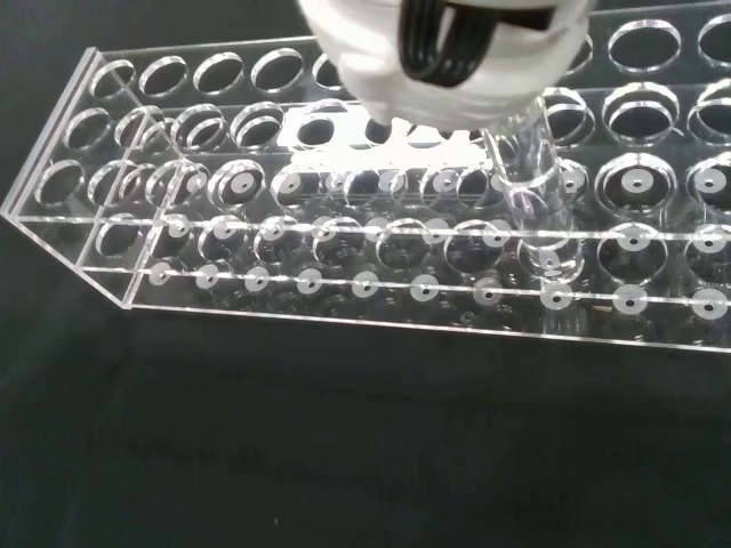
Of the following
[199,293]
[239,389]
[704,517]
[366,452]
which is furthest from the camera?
[199,293]

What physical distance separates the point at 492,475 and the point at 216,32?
28.1 cm

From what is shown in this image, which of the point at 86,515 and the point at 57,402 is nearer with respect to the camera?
the point at 86,515

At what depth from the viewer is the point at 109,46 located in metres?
0.40

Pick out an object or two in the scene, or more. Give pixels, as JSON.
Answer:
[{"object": "clear glass test tube", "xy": [527, 188]}]

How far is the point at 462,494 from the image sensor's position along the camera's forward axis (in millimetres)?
221

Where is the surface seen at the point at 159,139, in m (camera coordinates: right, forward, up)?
(-0.075, 0.252, 0.049)

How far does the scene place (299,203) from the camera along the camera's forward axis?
255 mm

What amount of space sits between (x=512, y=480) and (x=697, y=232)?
0.304 ft

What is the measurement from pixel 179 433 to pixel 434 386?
97 mm

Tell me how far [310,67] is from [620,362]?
0.14 meters

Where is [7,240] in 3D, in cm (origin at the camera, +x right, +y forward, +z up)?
(-17.5, 34.1, 1.7)

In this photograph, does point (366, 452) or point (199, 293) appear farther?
point (199, 293)

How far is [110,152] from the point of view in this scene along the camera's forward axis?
247mm

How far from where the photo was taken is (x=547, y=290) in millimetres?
236

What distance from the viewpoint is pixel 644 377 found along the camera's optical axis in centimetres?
22.5

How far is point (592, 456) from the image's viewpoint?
0.22 meters

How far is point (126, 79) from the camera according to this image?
0.861 feet
